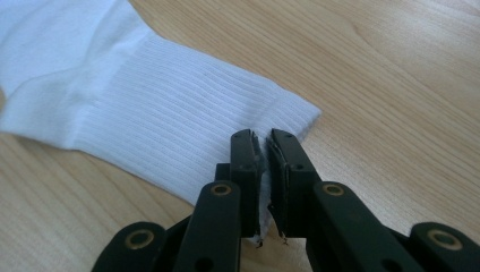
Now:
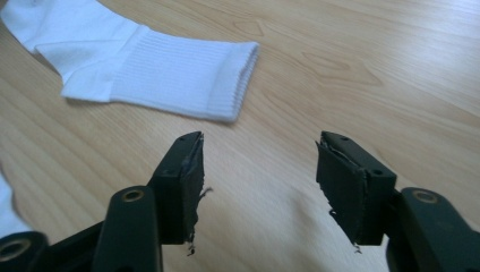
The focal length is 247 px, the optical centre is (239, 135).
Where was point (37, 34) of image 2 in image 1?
out of view
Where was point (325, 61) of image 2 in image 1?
out of view
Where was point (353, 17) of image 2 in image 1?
out of view
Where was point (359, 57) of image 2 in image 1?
out of view
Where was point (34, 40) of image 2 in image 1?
out of view
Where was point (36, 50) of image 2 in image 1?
out of view
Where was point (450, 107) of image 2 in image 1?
out of view
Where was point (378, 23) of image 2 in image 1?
out of view
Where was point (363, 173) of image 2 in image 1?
on the gripper
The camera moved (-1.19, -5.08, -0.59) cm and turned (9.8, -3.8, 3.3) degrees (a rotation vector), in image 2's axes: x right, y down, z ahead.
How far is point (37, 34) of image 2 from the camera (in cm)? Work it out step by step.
In image 1: out of view, so can't triangulate
Estimated depth ≈ 22.7 cm
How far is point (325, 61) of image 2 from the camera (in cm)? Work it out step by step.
In image 1: out of view, so can't triangulate
Estimated depth ≈ 18.6 cm
